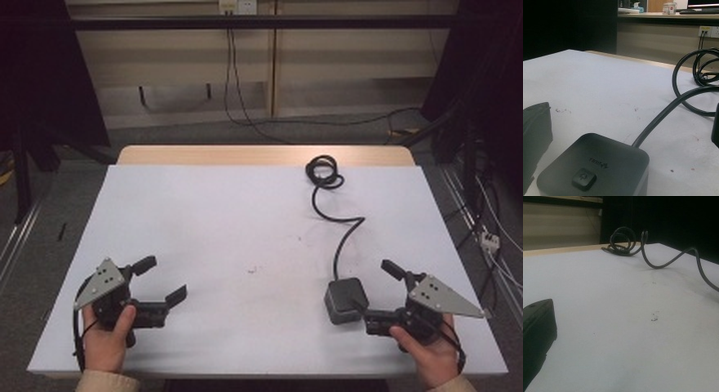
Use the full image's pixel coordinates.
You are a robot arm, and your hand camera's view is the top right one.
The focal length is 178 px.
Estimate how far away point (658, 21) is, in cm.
150.7
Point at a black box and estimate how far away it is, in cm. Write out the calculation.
Pixel: (595, 171)
Edges: (550, 164), (648, 164)
Size in the image = 648 − 550 = 98 px
True size ≈ 6.7 cm
Distance = focal length × true size / size in the image = 178 × 6.7 / 98 = 12.2 cm
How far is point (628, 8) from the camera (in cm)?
180.5
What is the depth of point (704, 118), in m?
0.260
